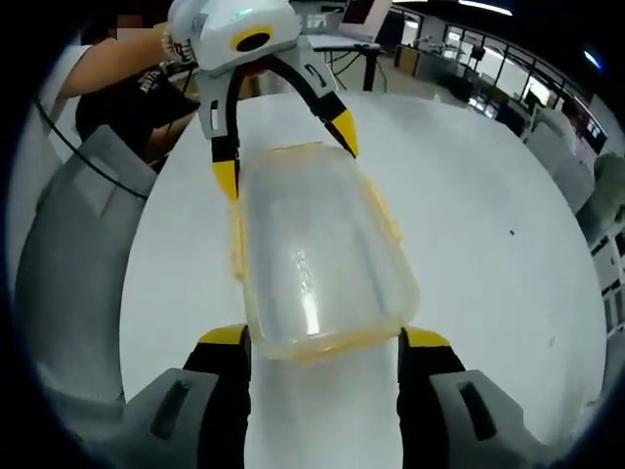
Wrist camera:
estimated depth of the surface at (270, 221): 0.195 m
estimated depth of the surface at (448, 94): 2.955 m
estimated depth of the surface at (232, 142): 0.153 m
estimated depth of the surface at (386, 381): 0.146 m
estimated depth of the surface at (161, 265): 0.198 m
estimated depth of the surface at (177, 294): 0.181 m
